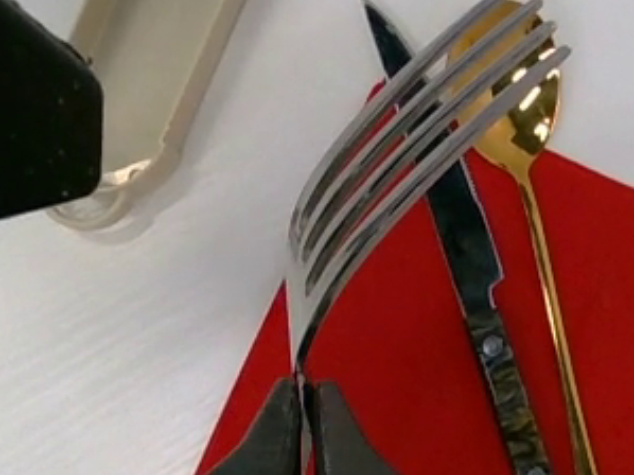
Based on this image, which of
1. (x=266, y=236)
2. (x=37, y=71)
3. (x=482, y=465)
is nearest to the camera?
(x=37, y=71)

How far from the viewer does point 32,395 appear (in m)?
0.292

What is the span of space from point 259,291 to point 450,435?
3.23 inches

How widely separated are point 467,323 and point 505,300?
0.016 m

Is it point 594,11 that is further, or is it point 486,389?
point 594,11

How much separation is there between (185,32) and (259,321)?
10.8 centimetres

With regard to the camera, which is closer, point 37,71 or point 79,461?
point 37,71

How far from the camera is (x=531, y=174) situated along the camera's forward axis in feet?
0.951

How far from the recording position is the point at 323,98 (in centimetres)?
30.1

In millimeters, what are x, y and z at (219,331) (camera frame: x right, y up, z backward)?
(-34, -33, -290)

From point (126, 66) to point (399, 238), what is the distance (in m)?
0.117

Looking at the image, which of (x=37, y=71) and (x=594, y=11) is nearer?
(x=37, y=71)

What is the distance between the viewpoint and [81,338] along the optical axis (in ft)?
0.963

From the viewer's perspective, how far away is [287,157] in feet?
0.978

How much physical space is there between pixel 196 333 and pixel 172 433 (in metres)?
0.036

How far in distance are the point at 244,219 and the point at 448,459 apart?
10.9 centimetres

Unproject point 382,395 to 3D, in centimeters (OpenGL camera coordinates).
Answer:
(2.2, -5.4, -28.0)

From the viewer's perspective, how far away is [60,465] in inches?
11.29

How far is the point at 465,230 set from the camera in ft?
0.937

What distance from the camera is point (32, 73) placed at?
68mm

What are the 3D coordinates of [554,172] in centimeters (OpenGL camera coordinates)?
(8.2, 2.2, -28.9)

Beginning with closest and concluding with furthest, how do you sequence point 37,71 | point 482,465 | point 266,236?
point 37,71, point 482,465, point 266,236

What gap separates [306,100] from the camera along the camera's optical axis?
301 millimetres
